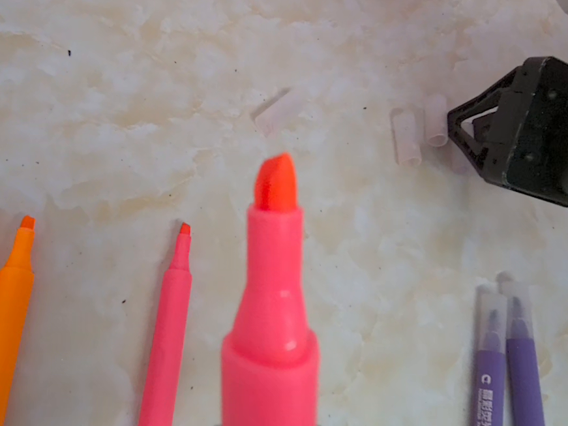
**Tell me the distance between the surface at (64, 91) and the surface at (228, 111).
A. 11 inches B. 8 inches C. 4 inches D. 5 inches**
C

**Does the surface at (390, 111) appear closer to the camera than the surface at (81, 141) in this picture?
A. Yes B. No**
B

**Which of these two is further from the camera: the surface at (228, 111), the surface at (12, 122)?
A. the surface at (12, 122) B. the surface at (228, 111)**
B

